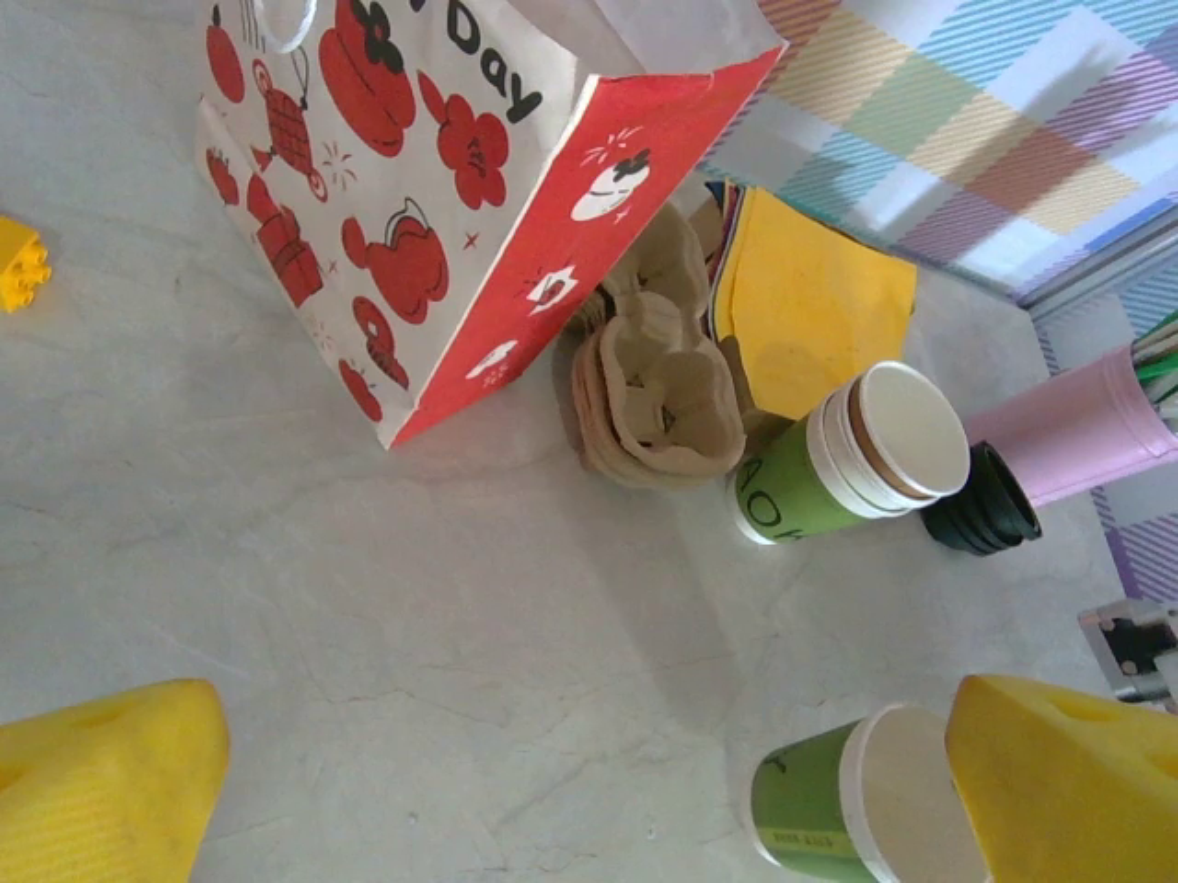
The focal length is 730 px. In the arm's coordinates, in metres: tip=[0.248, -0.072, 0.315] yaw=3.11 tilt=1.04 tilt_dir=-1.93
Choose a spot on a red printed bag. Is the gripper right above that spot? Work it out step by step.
Red printed bag: at (424, 203)
Where the gripper would land: (265, 802)
Error right in the picture ≈ -0.002 m
Error up in the picture ≈ 0.208 m
Picture right, in the arm's axes = (cos(yaw), sin(yaw)) = (cos(3.11), sin(3.11)) = (-1.000, 0.032)
Picture up, in the arm's axes = (-sin(yaw), cos(yaw)) = (-0.032, -1.000)
Move = error right * picture right + error up * picture up = -0.002 * (-1.000, 0.032) + 0.208 * (-0.032, -1.000) = (-0.005, -0.208) m
New position = tip + move = (0.248, -0.072) + (-0.005, -0.208) = (0.243, -0.280) m
Distance to move = sqrt((-0.005)^2 + (-0.208)^2) = 0.208 m
Lined up (within 0.02 m)? 0.208 >= 0.02, so no
